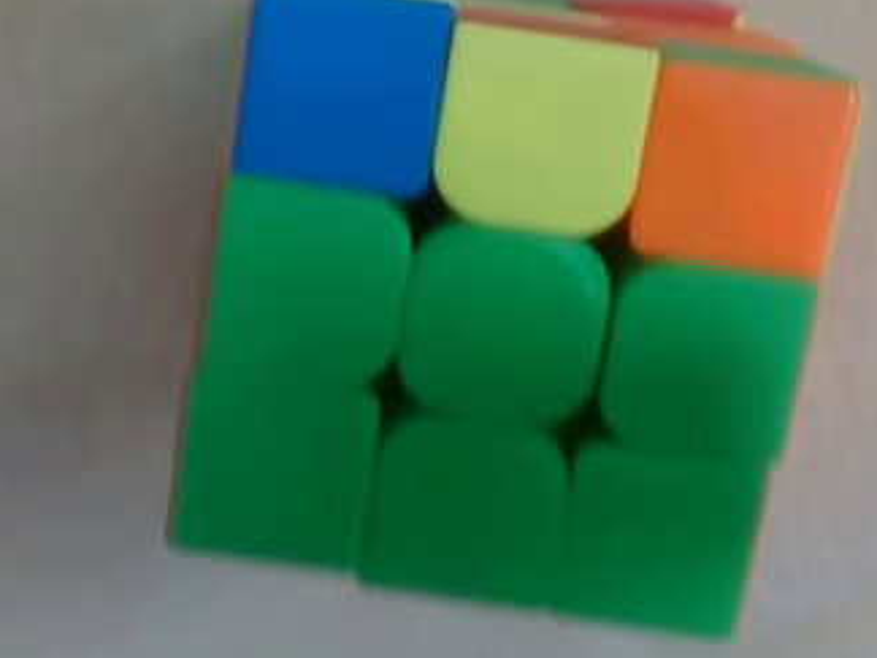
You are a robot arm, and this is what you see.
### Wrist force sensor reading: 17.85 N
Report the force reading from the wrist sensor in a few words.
17.85 N

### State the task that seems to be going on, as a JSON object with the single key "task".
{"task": "handling or solving a Rubik's cube"}

### what depth is the cube at pixel x=507, y=320 at
Round it.
14 centimeters

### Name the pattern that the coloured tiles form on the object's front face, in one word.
Grid

### Is the pointing axis of your fingers within 3.4 centimeters of the cube at pixel x=507, y=320?
yes

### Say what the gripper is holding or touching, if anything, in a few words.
Can't tell; no gripper visible

